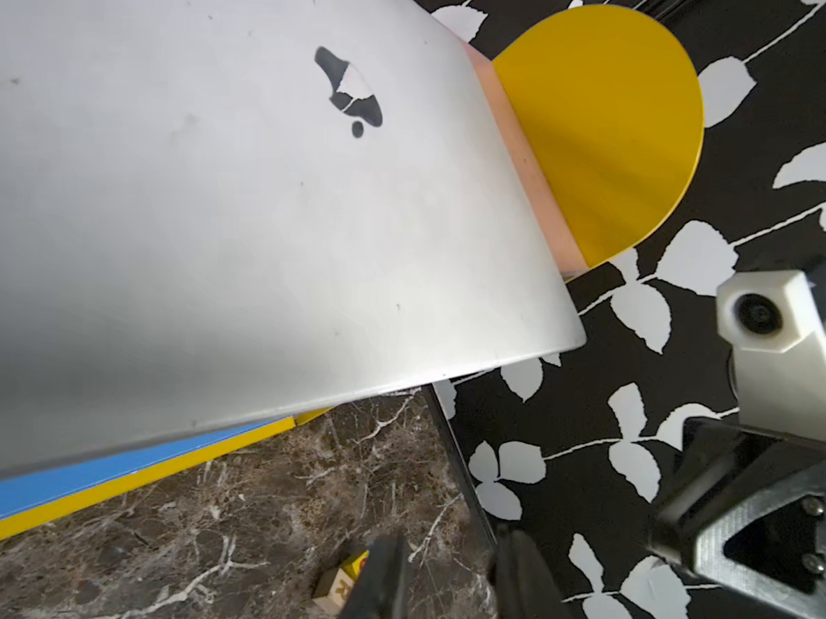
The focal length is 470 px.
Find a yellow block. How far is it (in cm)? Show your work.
Pixel: (596, 75)
Opposite edges: (566, 10), (665, 218)
Size in pixels = √((665 - 566)² + (218 - 10)²) = 230 px
Physical size ≈ 17.6 cm
Distance from the camera = focal length × physical size / size in pixels = 470 × 17.6 / 230 = 36.0 cm
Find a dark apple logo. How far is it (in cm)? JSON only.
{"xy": [353, 100], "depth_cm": 17.2}
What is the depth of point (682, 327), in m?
0.690
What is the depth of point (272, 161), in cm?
12.4
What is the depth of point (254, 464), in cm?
52.6
